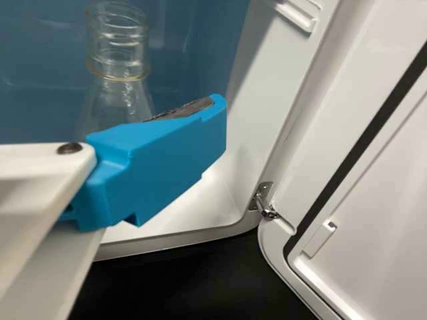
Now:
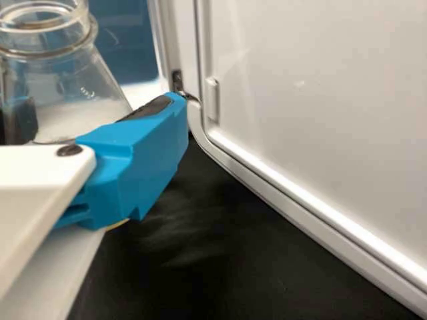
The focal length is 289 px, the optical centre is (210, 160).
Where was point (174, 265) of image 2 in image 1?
out of view
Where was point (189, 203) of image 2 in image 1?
out of view
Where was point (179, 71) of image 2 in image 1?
[269, 183]
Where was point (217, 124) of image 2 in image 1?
[310, 258]
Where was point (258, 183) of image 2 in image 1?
out of view
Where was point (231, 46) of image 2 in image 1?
[388, 216]
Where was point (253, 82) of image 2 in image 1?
[406, 264]
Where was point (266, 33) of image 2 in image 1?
out of view
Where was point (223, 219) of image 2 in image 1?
out of view
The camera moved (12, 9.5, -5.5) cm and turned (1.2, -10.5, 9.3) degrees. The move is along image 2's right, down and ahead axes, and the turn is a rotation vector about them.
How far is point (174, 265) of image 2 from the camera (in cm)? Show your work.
Same point in image 1: out of view, so can't triangulate
Depth by eye ≈ 20.8 cm
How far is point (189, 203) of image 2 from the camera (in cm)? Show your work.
Same point in image 1: out of view, so can't triangulate
Depth by eye ≈ 25.0 cm
